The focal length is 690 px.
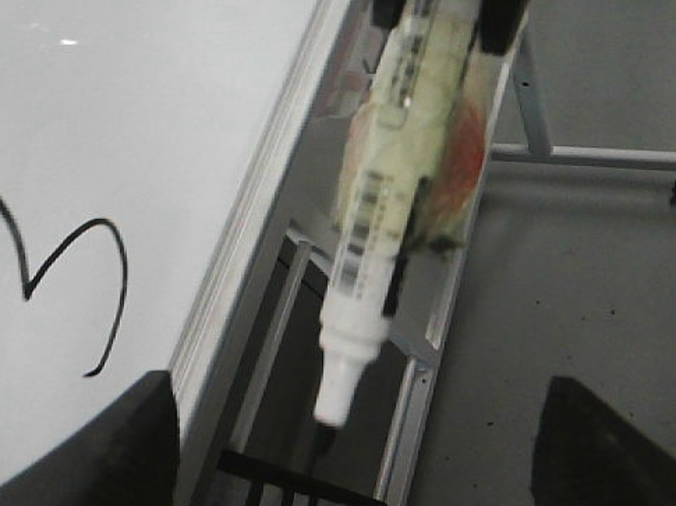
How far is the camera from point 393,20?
0.13m

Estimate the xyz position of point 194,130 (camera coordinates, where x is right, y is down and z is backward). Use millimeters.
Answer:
(-68, -58, -327)

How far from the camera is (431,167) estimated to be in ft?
0.42

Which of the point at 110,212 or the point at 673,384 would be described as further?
the point at 673,384

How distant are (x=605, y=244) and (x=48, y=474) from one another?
3.719ft

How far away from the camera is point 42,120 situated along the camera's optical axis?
28.9cm

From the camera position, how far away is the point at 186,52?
12.92 inches

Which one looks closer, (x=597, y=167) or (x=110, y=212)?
(x=110, y=212)

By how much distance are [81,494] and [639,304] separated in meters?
1.09

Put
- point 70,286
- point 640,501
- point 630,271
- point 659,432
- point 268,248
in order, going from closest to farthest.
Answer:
point 640,501, point 70,286, point 268,248, point 659,432, point 630,271

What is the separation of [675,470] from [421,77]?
7.6 cm

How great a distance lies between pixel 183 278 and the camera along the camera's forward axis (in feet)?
1.04

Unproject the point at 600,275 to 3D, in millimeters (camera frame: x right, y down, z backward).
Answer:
(420, 36, -1096)

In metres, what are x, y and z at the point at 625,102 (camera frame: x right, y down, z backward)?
(0.511, -0.268, -1.206)

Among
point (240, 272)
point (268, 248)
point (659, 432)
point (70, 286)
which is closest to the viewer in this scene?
point (70, 286)

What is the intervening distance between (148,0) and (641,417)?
0.92 m

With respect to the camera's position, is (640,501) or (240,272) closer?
(640,501)

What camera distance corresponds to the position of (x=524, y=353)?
1.09 meters

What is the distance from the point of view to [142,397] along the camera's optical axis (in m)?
0.10

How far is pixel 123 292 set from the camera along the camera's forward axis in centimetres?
30.1

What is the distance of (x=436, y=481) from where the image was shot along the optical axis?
1053 millimetres

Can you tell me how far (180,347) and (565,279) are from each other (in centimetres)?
91.5

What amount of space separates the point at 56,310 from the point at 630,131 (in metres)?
1.11
